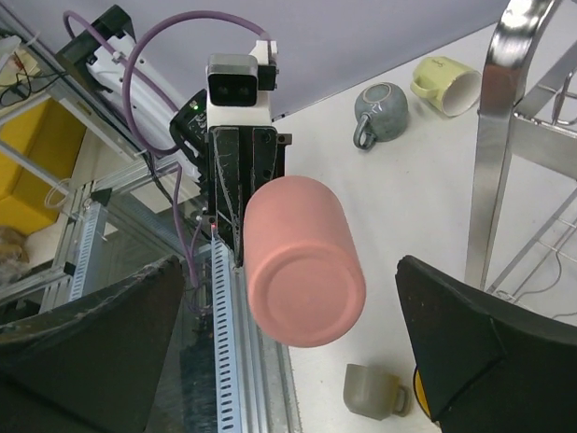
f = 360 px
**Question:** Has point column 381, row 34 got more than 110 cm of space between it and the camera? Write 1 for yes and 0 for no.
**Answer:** 0

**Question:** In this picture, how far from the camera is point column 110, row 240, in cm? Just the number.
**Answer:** 96.0

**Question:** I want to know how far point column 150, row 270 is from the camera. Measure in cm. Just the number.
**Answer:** 12.0

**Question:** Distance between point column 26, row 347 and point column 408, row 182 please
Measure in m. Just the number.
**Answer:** 0.626

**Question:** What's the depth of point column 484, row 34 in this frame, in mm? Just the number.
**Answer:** 753

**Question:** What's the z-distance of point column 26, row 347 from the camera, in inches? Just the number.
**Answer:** 2.4

